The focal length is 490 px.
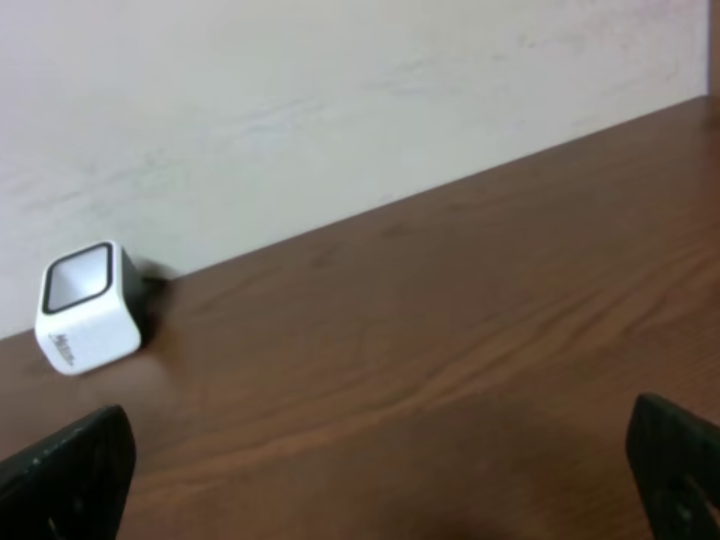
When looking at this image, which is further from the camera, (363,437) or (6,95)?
(6,95)

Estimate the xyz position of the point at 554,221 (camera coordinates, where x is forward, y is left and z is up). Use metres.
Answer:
(0.457, -0.185, 0.046)

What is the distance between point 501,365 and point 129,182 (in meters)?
0.452

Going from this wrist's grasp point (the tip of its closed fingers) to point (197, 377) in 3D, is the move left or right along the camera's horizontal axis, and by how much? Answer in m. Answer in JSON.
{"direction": "left", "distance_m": 0.144}

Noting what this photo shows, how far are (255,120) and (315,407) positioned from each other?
336 mm

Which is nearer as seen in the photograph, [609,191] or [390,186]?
[609,191]

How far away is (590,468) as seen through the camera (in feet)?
0.816

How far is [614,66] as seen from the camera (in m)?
0.565

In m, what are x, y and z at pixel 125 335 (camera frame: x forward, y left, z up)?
(0.479, 0.228, -0.064)

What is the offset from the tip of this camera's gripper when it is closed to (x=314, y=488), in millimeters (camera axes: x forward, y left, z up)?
(198, 30, -97)

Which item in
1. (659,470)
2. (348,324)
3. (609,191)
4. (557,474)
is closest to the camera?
(659,470)

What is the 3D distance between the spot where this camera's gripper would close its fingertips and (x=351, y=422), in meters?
0.242

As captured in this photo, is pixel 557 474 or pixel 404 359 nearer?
pixel 557 474

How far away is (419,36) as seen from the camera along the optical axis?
0.523 metres

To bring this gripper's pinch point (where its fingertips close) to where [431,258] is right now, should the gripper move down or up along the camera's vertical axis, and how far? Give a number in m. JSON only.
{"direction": "up", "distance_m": 0.045}

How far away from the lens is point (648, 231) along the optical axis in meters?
0.399

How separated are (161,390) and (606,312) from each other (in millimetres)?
365

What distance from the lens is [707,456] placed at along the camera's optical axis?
7.1 centimetres

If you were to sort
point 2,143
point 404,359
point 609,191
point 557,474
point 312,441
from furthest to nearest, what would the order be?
point 2,143 > point 609,191 > point 404,359 > point 312,441 > point 557,474

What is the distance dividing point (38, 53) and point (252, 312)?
33.3cm

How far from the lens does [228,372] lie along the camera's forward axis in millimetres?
417

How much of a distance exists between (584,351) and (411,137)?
0.343 m

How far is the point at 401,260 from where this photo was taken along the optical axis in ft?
1.588

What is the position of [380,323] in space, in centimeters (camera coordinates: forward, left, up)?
(40.9, -1.7, -4.5)

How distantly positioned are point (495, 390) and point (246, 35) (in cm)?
42.4

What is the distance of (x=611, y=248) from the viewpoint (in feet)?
1.302

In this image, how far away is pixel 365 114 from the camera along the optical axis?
553 millimetres
